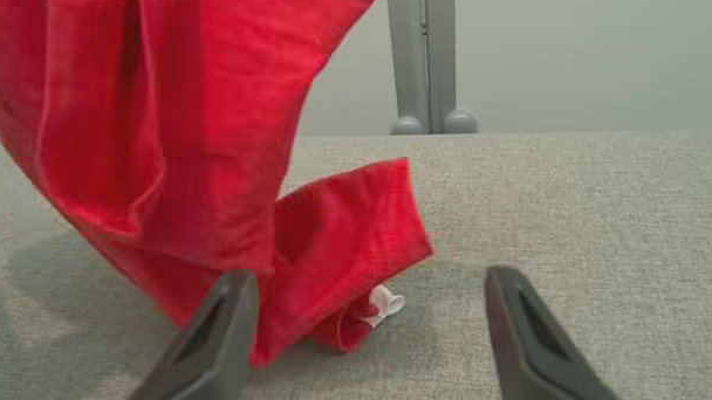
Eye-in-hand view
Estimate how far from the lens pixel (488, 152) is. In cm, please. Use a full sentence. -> From the lens, pixel (488, 152) is about 34.6 cm away.
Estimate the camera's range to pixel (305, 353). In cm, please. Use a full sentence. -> The distance from the camera to pixel (305, 353) is 22.0 cm.
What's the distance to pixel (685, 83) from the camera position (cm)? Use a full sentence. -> The camera is separated from pixel (685, 83) by 58.3 cm.
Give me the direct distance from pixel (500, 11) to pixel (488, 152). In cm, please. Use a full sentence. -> A string stretched from pixel (500, 11) to pixel (488, 152) would measure 30.1 cm.
